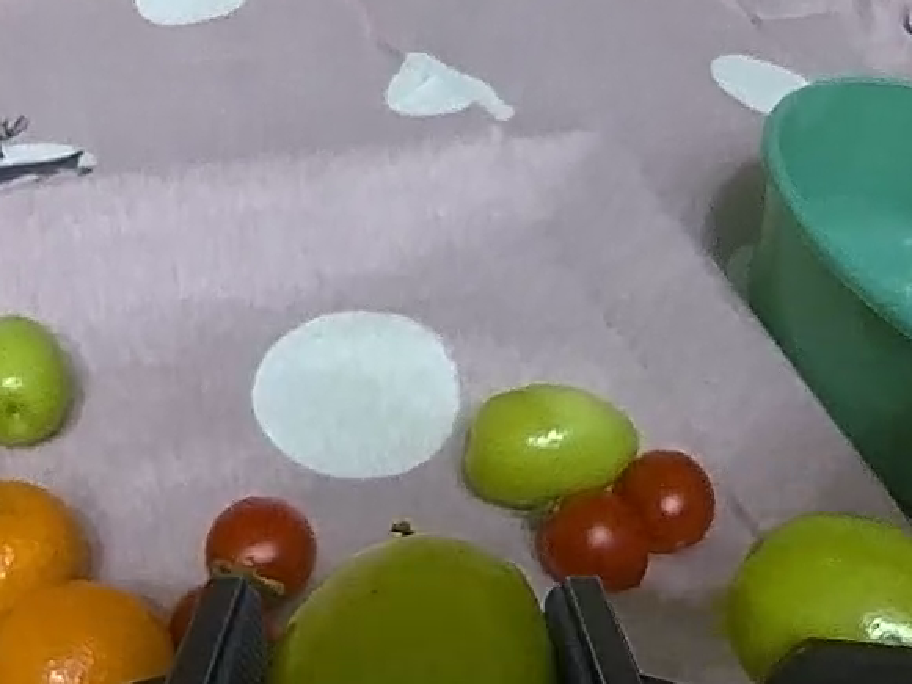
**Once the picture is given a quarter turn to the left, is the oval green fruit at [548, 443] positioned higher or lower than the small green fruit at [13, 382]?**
Higher.

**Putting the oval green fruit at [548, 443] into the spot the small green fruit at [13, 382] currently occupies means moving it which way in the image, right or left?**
Left.

